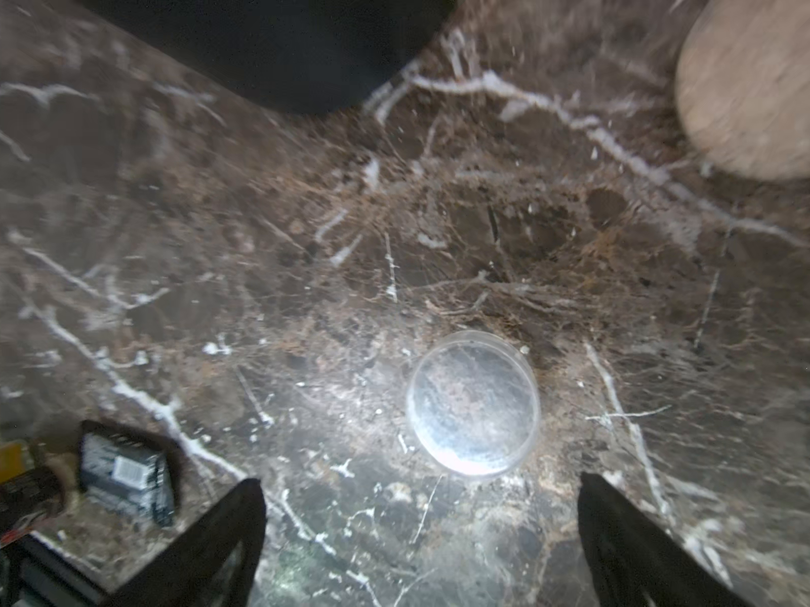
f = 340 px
Along the gripper's pointing direction, would the black packet lie beyond a 60 mm advance? Format: JSON Answer: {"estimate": true}
In which lateral direction, left or right, does the black packet sit relative to the gripper? Format: JSON Answer: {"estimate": "left"}
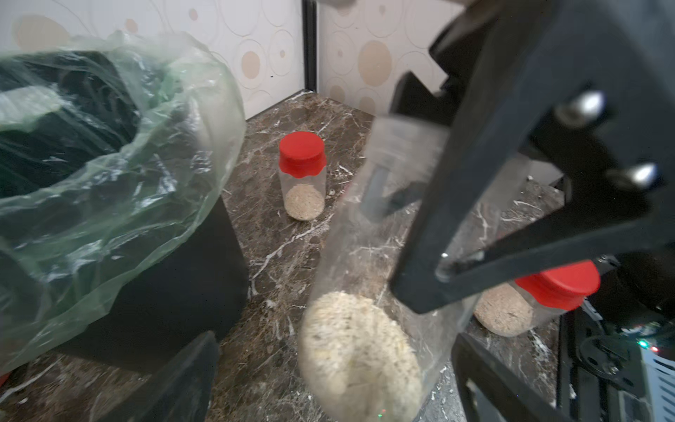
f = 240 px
Along the gripper's pointing direction, would the jar at (301,145) lie beyond a 500 mm advance? Format: JSON Answer: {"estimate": false}
In which lateral direction, left or right, does the red lid at (561,286) sit relative to the gripper? Format: JSON Answer: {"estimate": "right"}
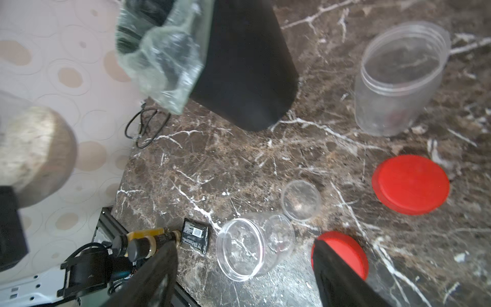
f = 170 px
Along the gripper's pointing direction, would the red lid at (410,181) lie beyond a 200 mm advance? Format: JSON Answer: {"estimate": false}
In which lateral direction, left or right, does the red lid at (410,181) sit relative to the gripper? Format: JSON Answer: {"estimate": "right"}
